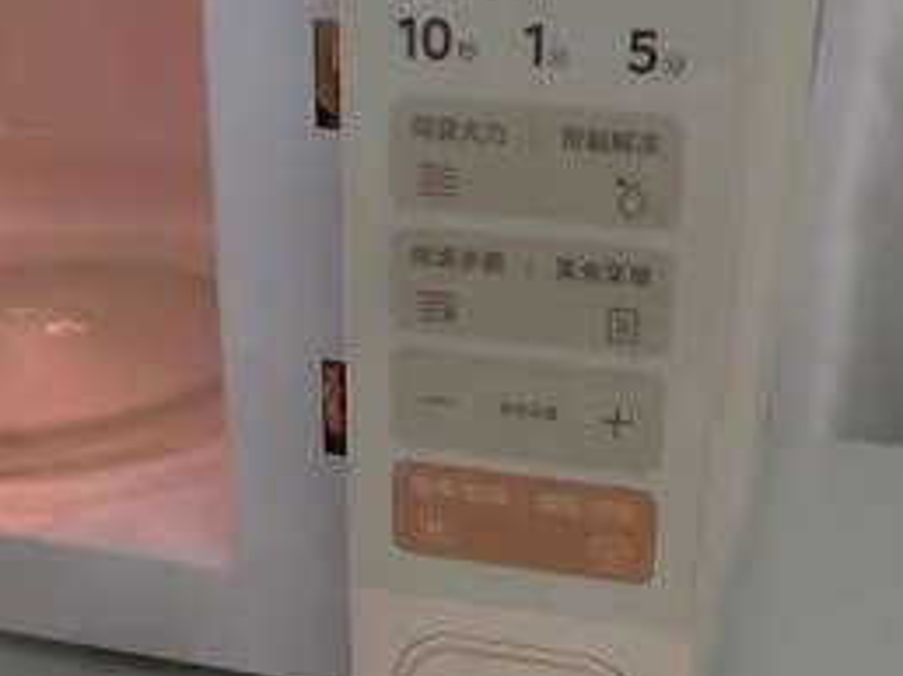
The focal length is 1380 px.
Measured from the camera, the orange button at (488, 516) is 30 cm away.
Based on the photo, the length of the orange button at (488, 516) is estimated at 6 cm.
